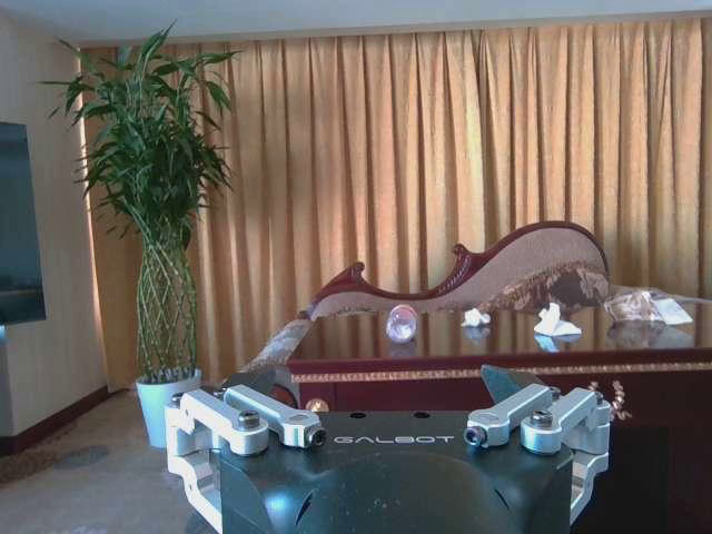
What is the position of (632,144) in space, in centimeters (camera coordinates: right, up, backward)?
(182.5, 84.8, -288.3)

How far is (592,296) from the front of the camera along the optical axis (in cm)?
208.6

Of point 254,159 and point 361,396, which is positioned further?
point 254,159

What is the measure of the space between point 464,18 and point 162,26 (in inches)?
69.73

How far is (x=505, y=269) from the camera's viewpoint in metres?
2.35

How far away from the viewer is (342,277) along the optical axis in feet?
7.92

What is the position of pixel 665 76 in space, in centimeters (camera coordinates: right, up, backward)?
(202.0, 128.1, -284.5)

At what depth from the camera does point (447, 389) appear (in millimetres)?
821

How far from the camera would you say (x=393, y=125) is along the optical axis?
2.90 meters

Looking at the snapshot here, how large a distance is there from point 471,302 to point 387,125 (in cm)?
132.9

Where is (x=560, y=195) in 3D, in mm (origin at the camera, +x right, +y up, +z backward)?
(1359, 514, -2925)

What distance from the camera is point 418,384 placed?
2.698ft

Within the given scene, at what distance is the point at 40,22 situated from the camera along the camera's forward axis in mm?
2413

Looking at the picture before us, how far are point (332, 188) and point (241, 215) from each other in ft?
2.08

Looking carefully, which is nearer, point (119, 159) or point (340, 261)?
point (119, 159)

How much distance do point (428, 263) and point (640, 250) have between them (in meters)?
1.42

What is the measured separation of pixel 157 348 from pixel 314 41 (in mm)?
2138

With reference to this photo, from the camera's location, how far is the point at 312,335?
101.7cm

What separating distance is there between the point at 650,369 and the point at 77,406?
3.06m

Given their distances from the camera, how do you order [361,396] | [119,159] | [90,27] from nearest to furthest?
[361,396] → [119,159] → [90,27]

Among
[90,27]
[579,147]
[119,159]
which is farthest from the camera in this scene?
[579,147]

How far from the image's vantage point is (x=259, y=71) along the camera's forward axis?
9.445 ft

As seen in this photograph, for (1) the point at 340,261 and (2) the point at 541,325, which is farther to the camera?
(1) the point at 340,261
